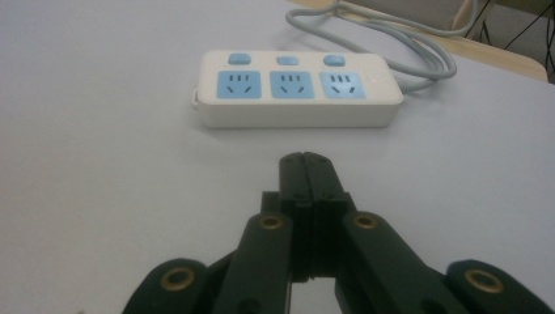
Q1. Tell me the distance between point x=212, y=148 and the power strip at x=297, y=88. I need it in cm. A rough figure will do. Tell me briefly.
A1. I get 8 cm.

Q2. Is the power strip at x=297, y=88 out past 10 cm from the camera?
A2. yep

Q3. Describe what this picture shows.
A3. A black gripper with closed fingers points toward a white power strip with blue sockets and a grey cord, lying on a pale tabletop.

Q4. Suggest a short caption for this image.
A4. Gripper facing a power strip

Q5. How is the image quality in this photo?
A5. It is somewhat soft and grainy, but the main objects are still easy to make out.

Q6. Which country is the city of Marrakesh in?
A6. Morocco

Q7. Give me the difference in range between point x=153, y=198 and point x=330, y=295, the first being farther. I need it in cm. A rough figure will do. Tell me briefly.
A7. 3 cm.

Q8. how far between point x=157, y=157 and point x=330, y=295
I need it in cm. A rough figure will do. Tell me briefly.
A8. Roughly 15 cm.

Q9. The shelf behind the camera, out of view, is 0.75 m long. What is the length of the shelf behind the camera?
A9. 0.75 m

